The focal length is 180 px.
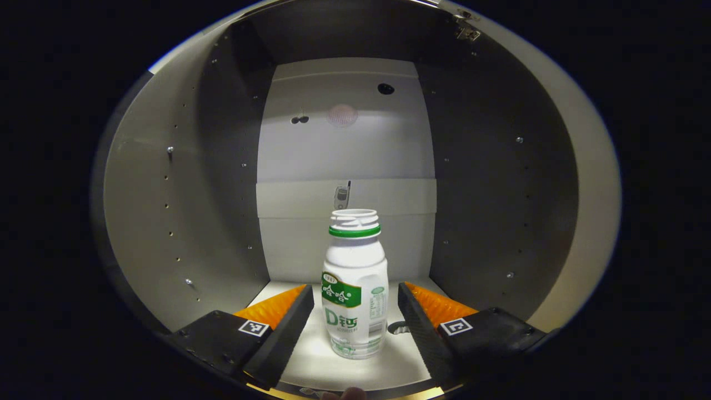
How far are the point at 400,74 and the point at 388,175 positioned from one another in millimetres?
300

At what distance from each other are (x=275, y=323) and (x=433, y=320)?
95 mm

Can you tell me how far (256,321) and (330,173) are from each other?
11.02 inches

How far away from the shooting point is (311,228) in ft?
1.002

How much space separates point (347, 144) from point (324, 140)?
44 mm

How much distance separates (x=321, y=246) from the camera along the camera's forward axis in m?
0.309

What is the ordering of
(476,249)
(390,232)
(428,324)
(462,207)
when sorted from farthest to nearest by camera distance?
1. (390,232)
2. (462,207)
3. (476,249)
4. (428,324)

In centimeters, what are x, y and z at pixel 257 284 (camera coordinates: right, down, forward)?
(-18.6, 17.9, 27.2)

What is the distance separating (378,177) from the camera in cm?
31.5

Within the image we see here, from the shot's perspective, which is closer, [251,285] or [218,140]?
[218,140]

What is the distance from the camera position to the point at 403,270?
1.044 feet

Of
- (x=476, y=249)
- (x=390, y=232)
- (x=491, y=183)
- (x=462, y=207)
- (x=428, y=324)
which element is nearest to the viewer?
(x=428, y=324)

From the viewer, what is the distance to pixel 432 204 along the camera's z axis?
11.98 inches

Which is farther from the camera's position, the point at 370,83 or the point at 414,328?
the point at 370,83

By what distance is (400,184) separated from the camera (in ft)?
0.985

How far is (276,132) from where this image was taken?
31.2cm

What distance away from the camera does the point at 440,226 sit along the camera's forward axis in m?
0.291

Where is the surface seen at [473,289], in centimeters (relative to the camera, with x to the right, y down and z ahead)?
(16.3, 13.4, 17.3)

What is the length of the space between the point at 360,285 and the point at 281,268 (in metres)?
0.269

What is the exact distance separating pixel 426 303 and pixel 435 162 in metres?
0.277

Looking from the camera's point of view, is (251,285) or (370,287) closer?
(370,287)

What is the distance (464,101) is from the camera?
177 mm

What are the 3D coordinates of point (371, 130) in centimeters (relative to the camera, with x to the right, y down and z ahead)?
(3.4, -15.6, 31.6)
